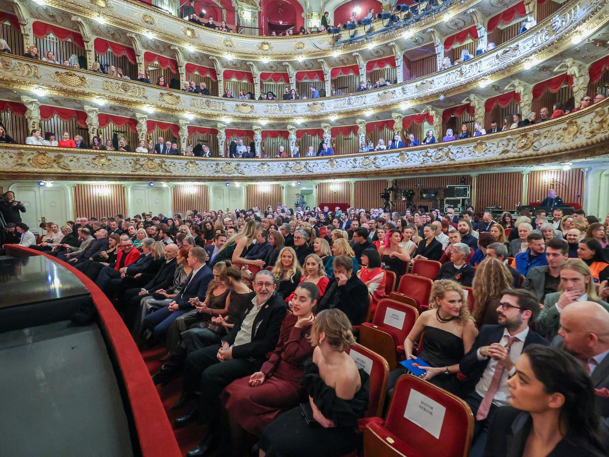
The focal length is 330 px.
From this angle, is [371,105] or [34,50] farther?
[371,105]

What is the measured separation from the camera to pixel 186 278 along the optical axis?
438cm

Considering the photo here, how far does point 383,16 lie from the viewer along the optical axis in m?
16.0

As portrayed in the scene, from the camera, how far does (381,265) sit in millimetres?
4418

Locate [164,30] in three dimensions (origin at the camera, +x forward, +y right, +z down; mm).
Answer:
(15893, -6625, -9408)

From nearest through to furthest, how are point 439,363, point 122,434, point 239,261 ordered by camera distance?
point 122,434 < point 439,363 < point 239,261

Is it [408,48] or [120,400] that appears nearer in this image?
[120,400]

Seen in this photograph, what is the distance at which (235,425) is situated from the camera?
230 centimetres

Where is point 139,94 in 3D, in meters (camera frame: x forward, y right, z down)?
(15.14, -7.42, -6.04)

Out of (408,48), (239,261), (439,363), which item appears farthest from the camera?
(408,48)

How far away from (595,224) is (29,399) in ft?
17.7

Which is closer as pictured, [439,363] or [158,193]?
[439,363]

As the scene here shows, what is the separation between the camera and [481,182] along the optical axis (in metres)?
14.5

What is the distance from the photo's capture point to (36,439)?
4.78 feet

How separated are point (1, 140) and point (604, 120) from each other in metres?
18.0

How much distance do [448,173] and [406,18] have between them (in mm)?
7404

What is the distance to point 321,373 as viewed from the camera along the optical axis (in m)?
1.94

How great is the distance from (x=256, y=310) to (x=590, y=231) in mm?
4066

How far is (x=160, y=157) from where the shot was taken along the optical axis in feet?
51.8

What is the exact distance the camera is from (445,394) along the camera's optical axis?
1.60 m

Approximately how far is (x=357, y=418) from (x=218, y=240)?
4.43m

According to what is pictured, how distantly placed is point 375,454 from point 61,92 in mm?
16280

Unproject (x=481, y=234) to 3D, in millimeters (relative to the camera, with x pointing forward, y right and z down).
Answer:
(4014, 2219, 71)
